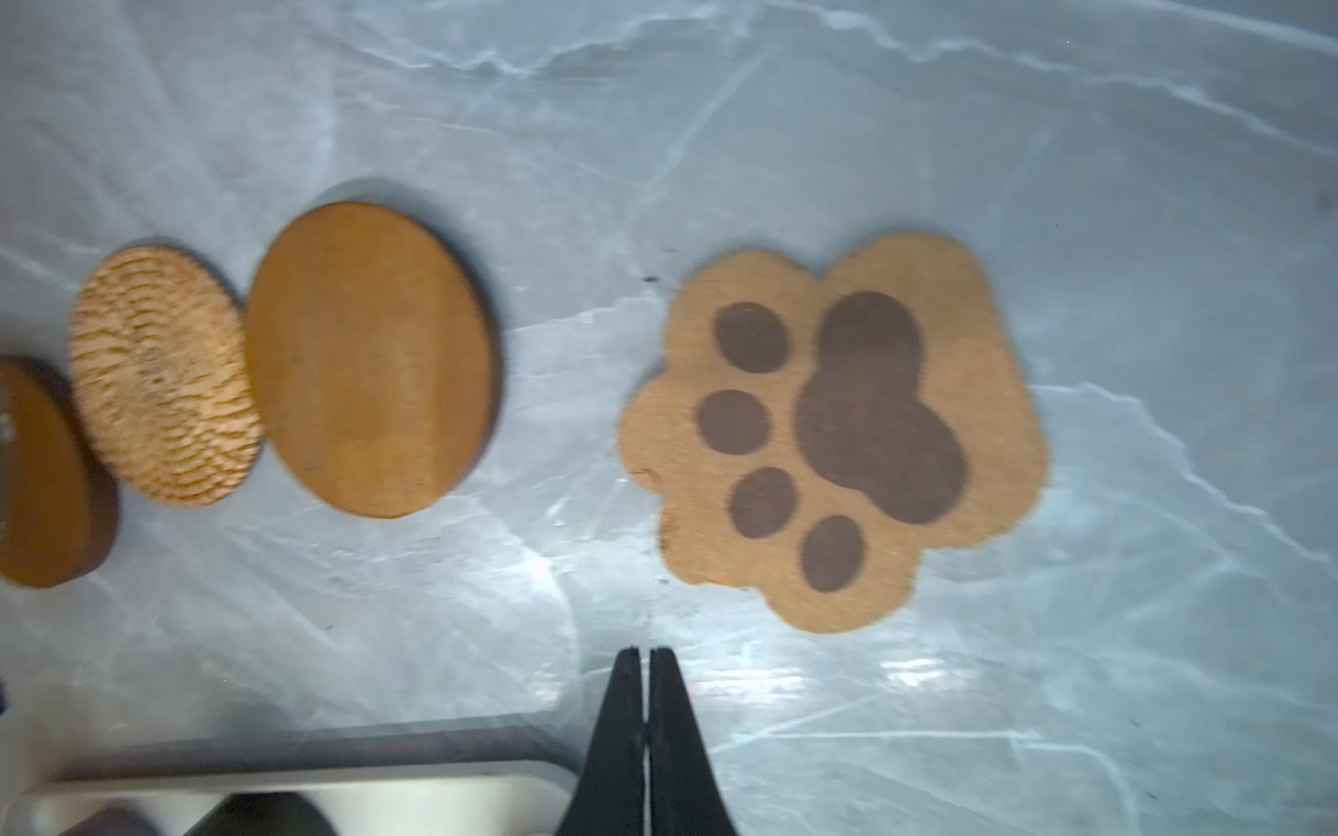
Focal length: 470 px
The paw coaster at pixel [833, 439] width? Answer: 11.4 cm.
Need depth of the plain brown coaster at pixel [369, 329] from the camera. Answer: 17.3 cm.
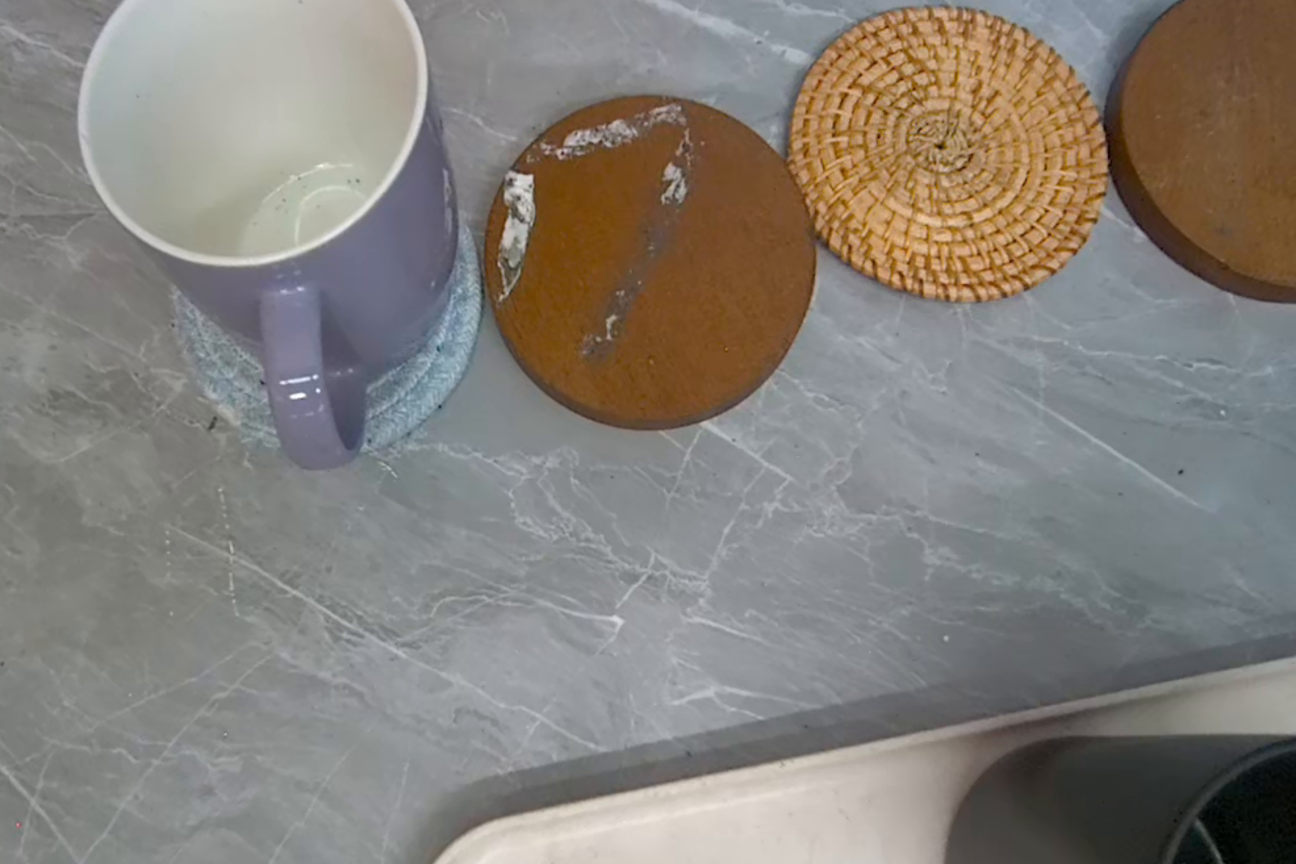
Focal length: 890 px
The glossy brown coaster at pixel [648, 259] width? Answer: 10.8 cm.
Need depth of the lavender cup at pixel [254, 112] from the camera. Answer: 26.8 cm.
